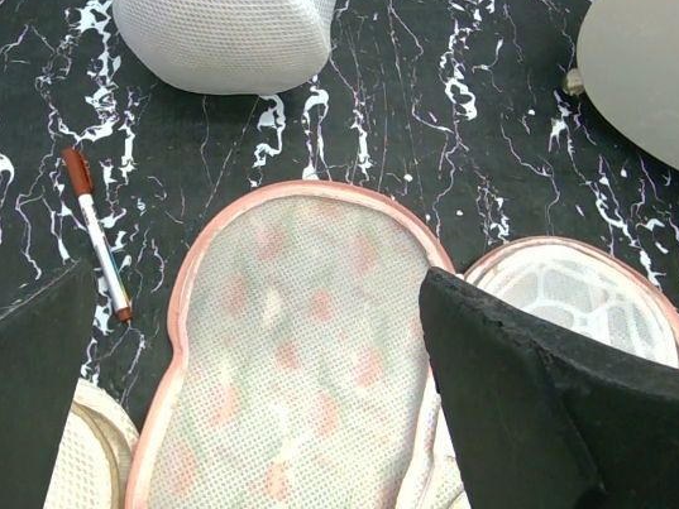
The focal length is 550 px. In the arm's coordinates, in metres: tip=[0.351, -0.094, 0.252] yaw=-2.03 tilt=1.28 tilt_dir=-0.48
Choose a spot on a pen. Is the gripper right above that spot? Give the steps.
Pen: pixel (76, 162)
Spot straight below the gripper: (229, 379)
Offset right in the picture ≈ -0.121 m
Offset up in the picture ≈ 0.155 m
Picture right, in the arm's axes = (cos(yaw), sin(yaw)) = (cos(-2.03), sin(-2.03)) = (-0.443, -0.896)
Picture up, in the arm's axes = (-sin(yaw), cos(yaw)) = (0.896, -0.443)
Move = offset right · picture right + offset up · picture up = -0.121 · (-0.443, -0.896) + 0.155 · (0.896, -0.443) = (0.192, 0.040) m
New position = tip + move = (0.351, -0.094) + (0.192, 0.040) = (0.543, -0.054) m
Length of the move = √(0.192² + 0.040²) = 0.196 m
Lined up (within 0.02 m)? 0.196 ≥ 0.02, so no
